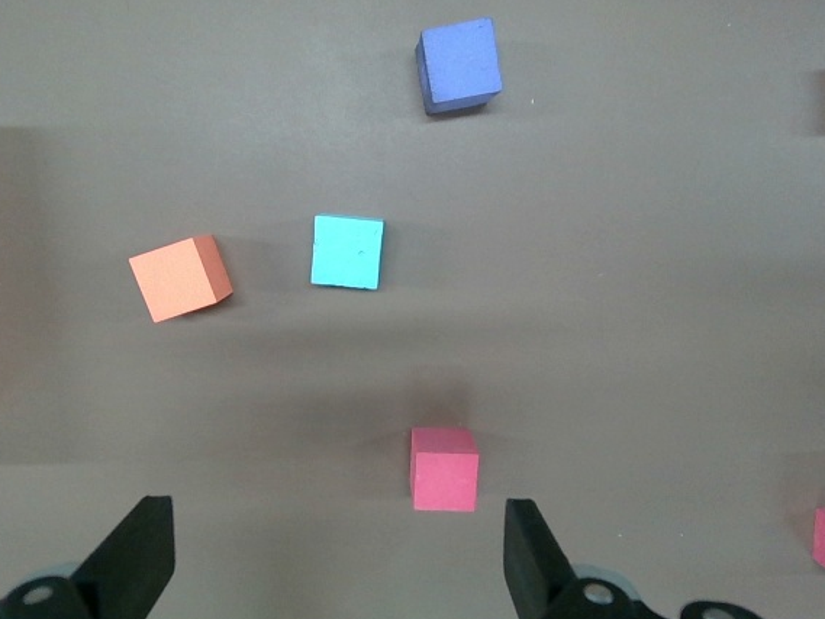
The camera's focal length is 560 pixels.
- If the camera were rotated 180 degrees about its viewing axis, would the orange block seen at (x=180, y=277) appear to the left of the gripper?
- no
- If the arm picks up the orange block seen at (x=180, y=277) and sets it down on the pink block seen at (x=445, y=453), is its sideways motion in the image rightward?
- yes
